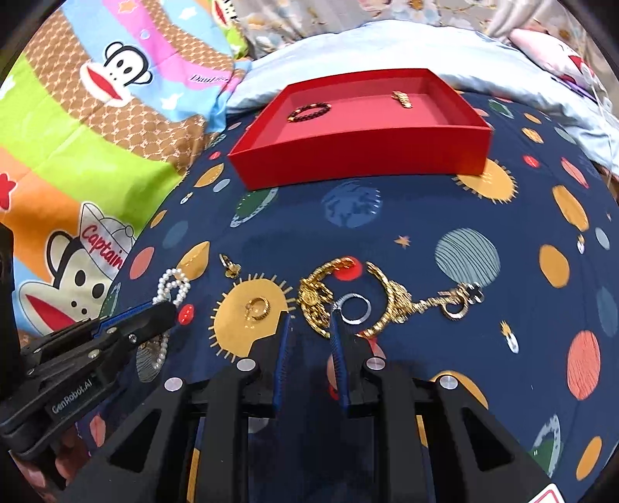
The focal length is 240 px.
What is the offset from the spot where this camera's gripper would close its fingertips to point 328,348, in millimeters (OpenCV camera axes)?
(9, 17, 10)

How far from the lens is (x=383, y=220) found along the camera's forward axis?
176 mm

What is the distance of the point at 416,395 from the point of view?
2.51 inches

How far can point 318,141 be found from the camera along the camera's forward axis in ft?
0.596

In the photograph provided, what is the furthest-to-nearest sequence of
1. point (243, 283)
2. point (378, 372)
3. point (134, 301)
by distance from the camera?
point (134, 301)
point (243, 283)
point (378, 372)

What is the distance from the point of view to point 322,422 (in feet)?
0.373

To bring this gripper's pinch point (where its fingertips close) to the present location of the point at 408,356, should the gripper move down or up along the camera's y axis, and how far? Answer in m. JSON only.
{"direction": "down", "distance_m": 0.018}

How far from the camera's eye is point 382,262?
15.9cm

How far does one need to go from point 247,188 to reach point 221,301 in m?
0.128

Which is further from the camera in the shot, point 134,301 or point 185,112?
point 185,112

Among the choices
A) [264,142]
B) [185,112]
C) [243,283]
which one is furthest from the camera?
[185,112]

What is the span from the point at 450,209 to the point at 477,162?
0.189 feet

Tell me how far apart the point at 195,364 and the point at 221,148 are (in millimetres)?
349

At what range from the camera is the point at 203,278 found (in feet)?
0.652

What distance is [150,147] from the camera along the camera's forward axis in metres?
0.330

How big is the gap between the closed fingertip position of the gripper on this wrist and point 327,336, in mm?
18

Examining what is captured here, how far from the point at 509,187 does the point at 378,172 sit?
0.129 meters

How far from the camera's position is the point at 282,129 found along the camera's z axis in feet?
1.033

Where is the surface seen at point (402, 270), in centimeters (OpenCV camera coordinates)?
(6.1, 0.7, 15.1)

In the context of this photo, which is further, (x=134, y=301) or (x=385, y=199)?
(x=134, y=301)

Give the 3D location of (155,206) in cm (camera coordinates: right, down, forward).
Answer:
(-25.1, -8.7, 32.3)

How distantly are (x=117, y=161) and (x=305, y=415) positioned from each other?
43.6 cm

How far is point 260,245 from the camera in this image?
19.9 centimetres

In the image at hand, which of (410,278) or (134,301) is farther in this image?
(134,301)

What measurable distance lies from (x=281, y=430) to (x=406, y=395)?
0.094 metres

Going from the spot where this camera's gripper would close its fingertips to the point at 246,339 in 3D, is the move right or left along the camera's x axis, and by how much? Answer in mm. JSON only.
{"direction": "left", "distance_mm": 46}

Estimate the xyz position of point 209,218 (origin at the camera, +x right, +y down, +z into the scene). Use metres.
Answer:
(-0.111, -0.047, 0.246)
